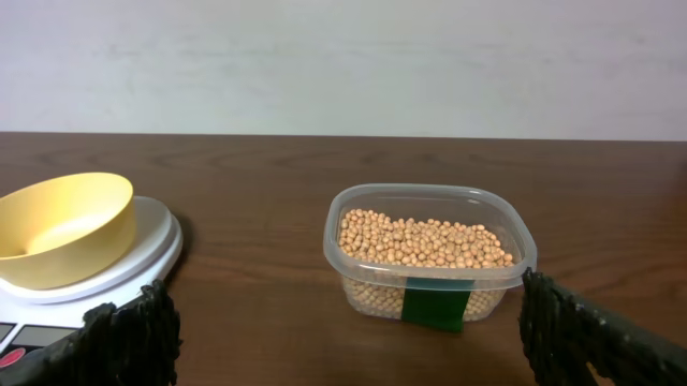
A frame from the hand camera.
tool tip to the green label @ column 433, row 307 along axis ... 0.132 m
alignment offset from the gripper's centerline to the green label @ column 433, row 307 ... Right by 0.070 m, down by 0.118 m
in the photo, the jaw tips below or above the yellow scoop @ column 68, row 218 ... Below
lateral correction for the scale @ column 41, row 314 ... Left
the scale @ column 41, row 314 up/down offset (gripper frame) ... Down by 0.129 m
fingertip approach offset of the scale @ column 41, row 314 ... 0.132 m
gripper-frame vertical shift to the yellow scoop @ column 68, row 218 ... Down by 0.086 m
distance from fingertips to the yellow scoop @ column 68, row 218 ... 0.342 m
